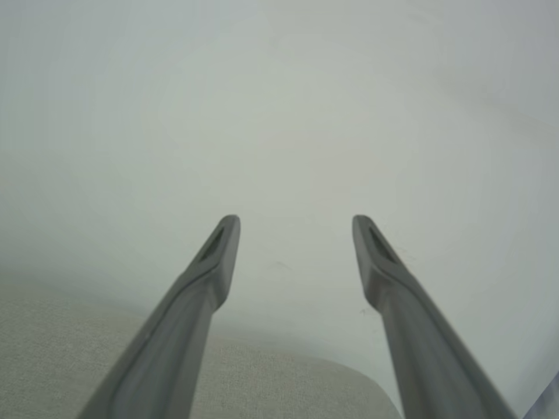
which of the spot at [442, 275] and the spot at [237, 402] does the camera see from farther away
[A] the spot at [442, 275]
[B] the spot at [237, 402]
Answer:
[A] the spot at [442, 275]
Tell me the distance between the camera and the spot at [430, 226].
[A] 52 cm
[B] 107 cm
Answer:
[A] 52 cm
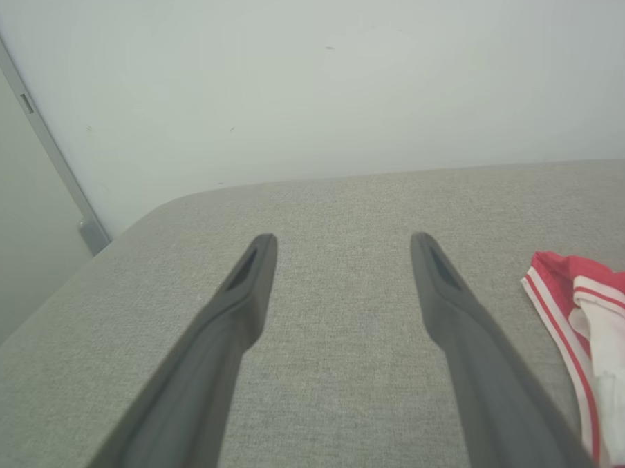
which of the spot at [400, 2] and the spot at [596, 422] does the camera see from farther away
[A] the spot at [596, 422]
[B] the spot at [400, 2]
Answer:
[B] the spot at [400, 2]
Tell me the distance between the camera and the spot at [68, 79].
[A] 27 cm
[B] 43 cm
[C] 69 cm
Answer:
[C] 69 cm
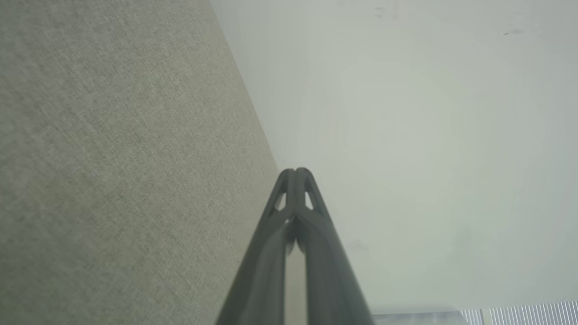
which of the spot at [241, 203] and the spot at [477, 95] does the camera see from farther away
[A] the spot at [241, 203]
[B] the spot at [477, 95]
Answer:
[B] the spot at [477, 95]
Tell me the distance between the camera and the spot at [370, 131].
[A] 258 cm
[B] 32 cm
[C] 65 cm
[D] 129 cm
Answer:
[C] 65 cm
